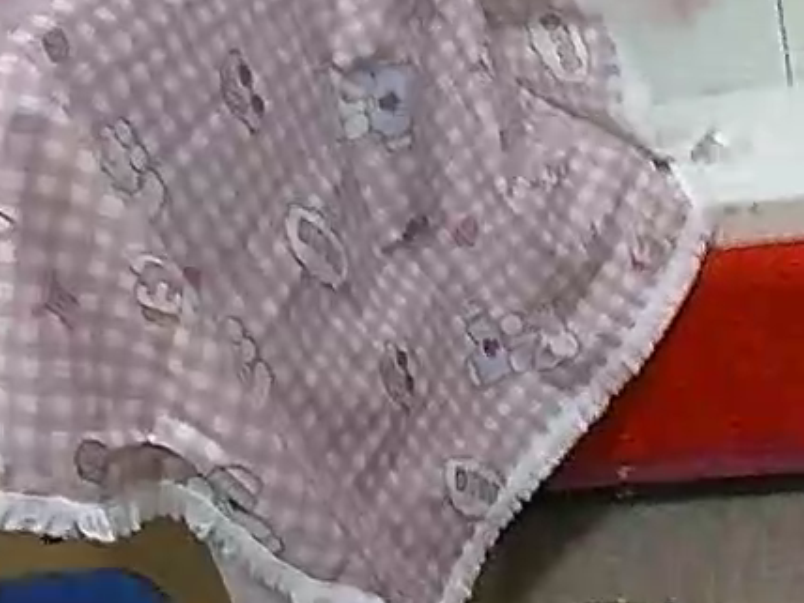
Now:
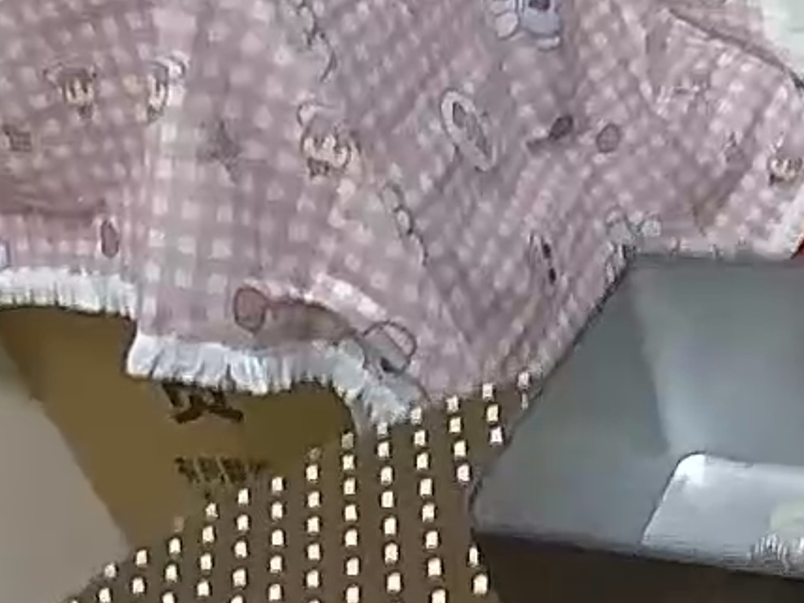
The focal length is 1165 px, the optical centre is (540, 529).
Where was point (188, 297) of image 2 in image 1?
[32, 453]
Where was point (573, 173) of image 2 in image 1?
[430, 273]
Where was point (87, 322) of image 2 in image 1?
out of view
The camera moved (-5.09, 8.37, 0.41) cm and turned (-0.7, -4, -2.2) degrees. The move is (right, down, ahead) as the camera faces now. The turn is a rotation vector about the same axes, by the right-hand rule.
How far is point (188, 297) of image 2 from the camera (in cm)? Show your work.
Match in image 1: (32, 453)
Lens distortion: too large to triangulate
Depth by eye ≈ 75.3 cm
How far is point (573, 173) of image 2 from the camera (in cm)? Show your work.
Match in image 1: (430, 273)
Lens distortion: too large to triangulate
Depth by eye ≈ 108.9 cm
